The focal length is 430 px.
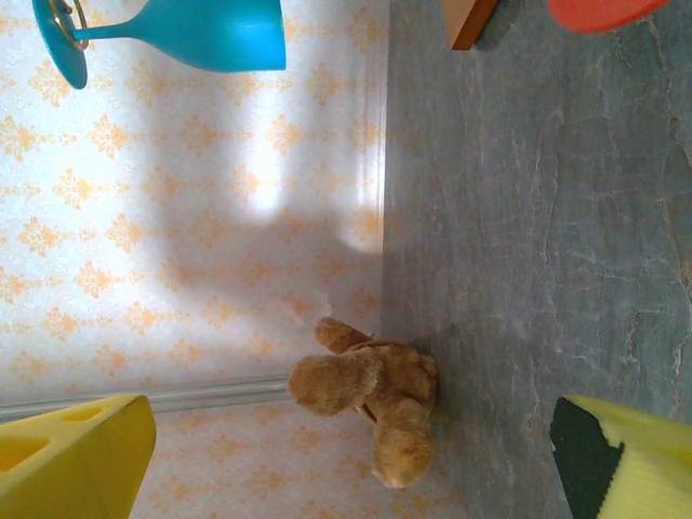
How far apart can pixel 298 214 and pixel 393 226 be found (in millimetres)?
152

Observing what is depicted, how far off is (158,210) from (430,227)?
1.357ft

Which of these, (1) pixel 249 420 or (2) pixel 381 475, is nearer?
(2) pixel 381 475

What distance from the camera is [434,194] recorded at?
0.482m

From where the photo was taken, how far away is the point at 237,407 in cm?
73.0

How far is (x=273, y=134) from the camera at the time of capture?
25.16 inches

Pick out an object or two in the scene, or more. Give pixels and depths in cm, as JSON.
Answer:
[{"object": "teddy bear", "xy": [373, 395], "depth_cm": 49.1}]

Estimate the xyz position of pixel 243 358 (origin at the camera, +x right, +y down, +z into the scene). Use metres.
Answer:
(-0.171, 0.173, 0.749)

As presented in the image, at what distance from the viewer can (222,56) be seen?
1.079 ft

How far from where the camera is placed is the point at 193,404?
723mm

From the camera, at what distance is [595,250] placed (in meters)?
0.245

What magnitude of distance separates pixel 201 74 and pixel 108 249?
0.983 feet

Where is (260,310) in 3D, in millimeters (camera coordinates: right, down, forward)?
(-138, 86, 726)

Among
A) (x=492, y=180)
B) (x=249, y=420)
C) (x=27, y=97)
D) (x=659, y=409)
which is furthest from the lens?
(x=249, y=420)

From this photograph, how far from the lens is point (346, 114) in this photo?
64.6cm

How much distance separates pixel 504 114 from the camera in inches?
12.92

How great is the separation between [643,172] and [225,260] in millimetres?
587

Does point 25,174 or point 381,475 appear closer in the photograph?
point 381,475
